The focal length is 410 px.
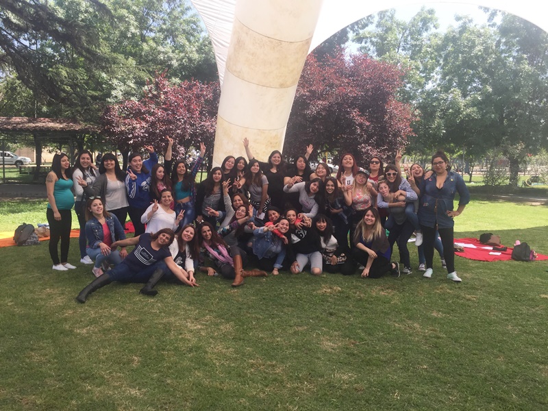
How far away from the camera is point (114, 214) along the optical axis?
5.34 meters

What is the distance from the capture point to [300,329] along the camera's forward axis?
12.1 ft

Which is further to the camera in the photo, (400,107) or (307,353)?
(400,107)

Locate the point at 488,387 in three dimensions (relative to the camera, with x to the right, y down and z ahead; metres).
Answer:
(1.47, 1.25, 2.84)

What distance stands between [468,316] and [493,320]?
0.22m

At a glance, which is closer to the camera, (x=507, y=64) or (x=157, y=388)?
(x=157, y=388)

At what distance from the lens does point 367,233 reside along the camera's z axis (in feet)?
17.6

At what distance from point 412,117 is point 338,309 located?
1500 centimetres

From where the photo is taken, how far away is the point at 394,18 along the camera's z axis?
2939 centimetres

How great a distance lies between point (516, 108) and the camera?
65.6 feet

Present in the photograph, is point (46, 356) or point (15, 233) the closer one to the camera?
point (46, 356)

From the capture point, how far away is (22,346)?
3.22m

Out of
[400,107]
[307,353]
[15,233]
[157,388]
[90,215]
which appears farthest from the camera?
[400,107]

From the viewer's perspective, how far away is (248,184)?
5.86m

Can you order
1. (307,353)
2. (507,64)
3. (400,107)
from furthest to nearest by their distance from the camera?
(507,64)
(400,107)
(307,353)

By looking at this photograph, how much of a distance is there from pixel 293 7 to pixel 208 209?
3.28 meters

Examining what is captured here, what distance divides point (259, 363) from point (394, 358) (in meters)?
1.05

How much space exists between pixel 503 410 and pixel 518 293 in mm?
2715

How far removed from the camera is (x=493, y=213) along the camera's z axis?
1302cm

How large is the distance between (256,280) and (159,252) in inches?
48.7

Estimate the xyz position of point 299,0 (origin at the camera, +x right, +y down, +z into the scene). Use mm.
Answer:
(381, -3043, 6145)

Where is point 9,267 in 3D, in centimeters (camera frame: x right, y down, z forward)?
(-346, 81, 543)

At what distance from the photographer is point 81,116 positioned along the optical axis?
13930 mm
